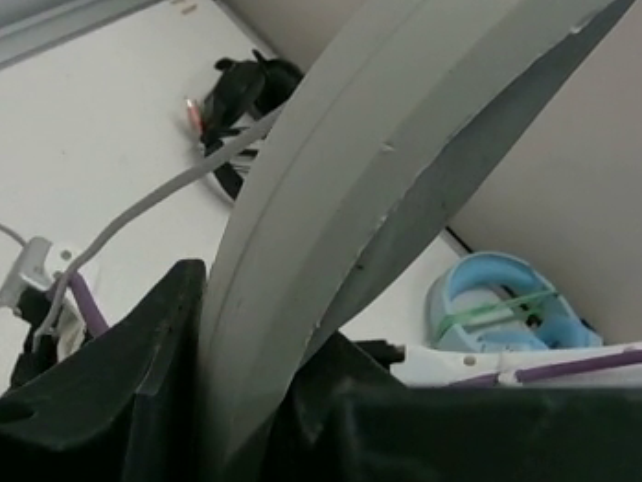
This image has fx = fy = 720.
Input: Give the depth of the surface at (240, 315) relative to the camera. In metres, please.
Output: 0.092
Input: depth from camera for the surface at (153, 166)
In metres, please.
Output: 0.766
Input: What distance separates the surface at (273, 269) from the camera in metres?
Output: 0.088
